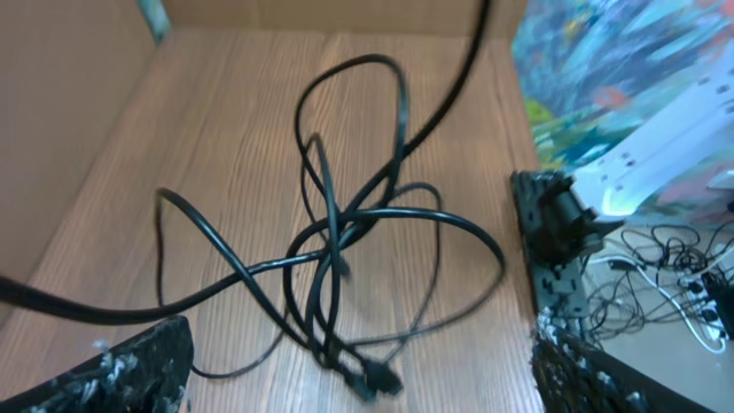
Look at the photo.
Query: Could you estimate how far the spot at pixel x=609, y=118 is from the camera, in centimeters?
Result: 109.6
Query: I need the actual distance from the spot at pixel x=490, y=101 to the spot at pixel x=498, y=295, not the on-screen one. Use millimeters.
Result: 413
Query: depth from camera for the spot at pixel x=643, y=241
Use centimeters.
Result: 161.7
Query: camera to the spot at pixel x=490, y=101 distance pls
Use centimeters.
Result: 76.3
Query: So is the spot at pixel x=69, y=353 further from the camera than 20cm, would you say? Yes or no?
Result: Yes
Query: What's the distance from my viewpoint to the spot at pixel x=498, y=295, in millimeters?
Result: 547
